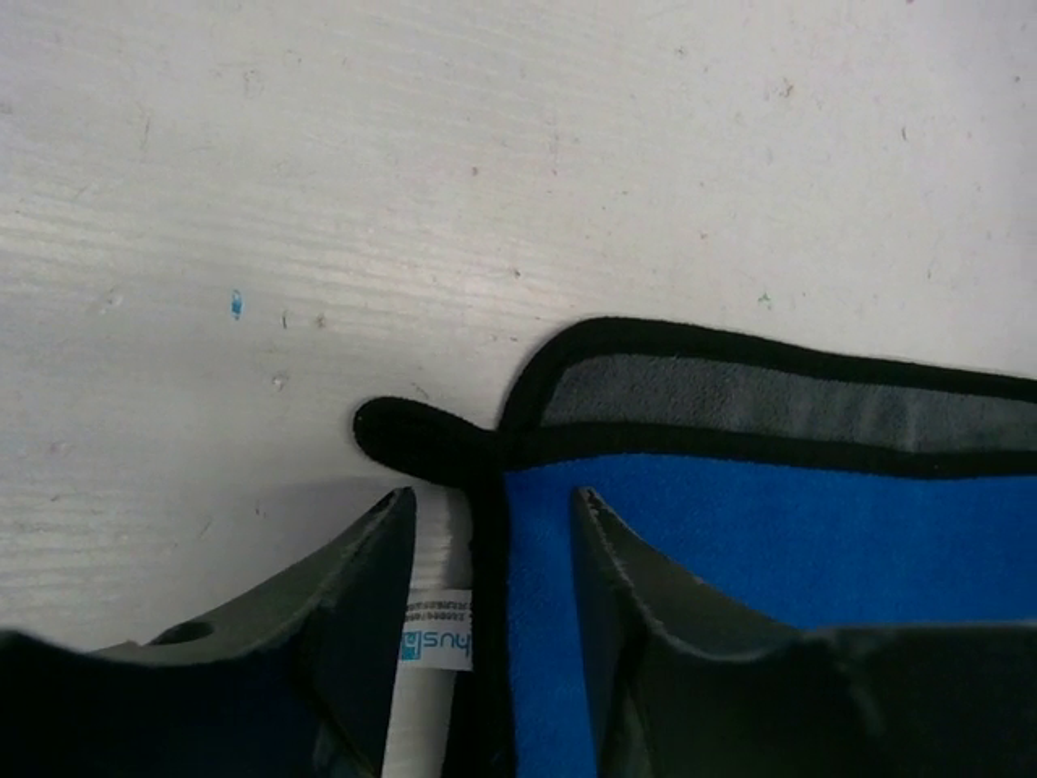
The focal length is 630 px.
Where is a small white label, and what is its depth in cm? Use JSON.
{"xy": [438, 628], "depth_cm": 17.1}
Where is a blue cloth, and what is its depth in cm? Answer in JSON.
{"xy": [815, 547], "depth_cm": 21.7}
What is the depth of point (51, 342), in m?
0.128
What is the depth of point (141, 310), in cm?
13.4
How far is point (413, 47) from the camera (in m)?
0.153
